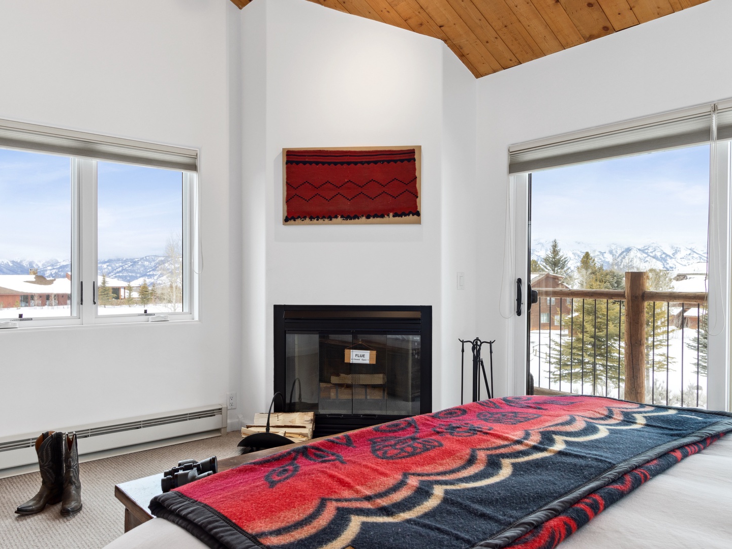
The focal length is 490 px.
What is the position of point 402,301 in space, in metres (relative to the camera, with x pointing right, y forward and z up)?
(0.23, 3.19, -0.18)

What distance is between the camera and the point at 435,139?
322cm

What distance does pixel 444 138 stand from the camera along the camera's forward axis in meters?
3.30

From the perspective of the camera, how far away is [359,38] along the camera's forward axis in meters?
3.24

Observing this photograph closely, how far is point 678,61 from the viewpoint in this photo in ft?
8.73

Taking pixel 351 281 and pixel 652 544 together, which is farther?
pixel 351 281

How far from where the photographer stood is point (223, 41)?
136 inches

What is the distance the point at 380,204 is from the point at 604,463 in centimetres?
232

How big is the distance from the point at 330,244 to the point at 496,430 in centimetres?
207

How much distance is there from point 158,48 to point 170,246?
51.2 inches

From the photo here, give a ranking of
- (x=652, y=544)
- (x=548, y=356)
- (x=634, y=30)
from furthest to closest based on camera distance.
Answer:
1. (x=548, y=356)
2. (x=634, y=30)
3. (x=652, y=544)

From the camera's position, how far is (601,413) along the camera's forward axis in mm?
1496

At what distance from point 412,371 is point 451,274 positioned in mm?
723

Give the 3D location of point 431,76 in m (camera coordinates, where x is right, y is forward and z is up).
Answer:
(0.43, 3.22, 1.29)

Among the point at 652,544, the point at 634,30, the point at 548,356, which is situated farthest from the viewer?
the point at 548,356

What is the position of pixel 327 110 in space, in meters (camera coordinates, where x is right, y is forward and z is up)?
(-0.25, 3.22, 1.08)

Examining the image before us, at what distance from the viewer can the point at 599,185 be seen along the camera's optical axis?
3098 millimetres

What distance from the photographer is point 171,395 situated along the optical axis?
324cm

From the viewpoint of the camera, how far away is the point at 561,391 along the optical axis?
3.33 metres

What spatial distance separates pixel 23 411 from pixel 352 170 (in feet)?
7.79

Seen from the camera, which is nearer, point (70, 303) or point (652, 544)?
point (652, 544)

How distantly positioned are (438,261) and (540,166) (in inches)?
36.8

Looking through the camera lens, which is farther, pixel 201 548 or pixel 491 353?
pixel 491 353
